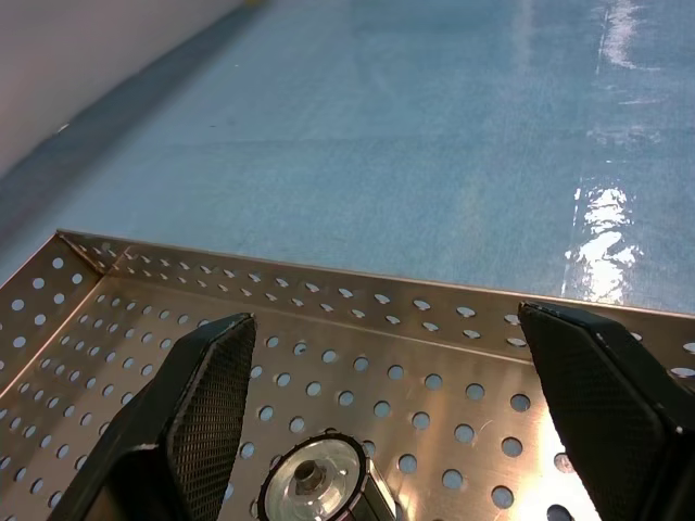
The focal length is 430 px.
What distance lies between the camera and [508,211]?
8.56 inches

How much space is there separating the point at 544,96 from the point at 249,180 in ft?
0.678

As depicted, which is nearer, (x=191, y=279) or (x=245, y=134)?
(x=191, y=279)

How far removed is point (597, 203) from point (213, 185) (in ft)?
0.848

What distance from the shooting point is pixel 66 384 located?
24.0 cm

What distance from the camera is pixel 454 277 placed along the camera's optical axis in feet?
0.672

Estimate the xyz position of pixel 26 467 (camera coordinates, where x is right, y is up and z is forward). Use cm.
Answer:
(-16.2, -10.4, 21.3)

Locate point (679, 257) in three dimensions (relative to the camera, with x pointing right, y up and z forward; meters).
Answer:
(0.139, 0.002, 0.178)

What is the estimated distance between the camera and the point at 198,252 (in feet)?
0.699

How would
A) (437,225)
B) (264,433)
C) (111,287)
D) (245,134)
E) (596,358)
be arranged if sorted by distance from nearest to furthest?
(596,358) → (264,433) → (437,225) → (111,287) → (245,134)

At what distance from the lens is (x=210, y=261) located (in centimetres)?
21.5

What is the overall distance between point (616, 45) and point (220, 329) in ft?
1.061

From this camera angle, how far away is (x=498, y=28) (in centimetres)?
34.3

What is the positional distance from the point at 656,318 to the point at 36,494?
0.269 metres

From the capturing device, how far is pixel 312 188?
0.282m

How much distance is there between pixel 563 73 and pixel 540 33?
65 millimetres

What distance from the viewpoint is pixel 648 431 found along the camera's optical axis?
6.2 centimetres

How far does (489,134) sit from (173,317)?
0.713ft

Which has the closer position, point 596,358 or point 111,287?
point 596,358

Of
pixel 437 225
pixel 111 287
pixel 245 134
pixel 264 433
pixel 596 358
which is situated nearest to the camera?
pixel 596 358

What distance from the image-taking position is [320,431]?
17.7 cm

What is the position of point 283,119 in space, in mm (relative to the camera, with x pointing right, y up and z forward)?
(-53, 118, 354)

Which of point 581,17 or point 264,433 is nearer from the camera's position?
point 264,433
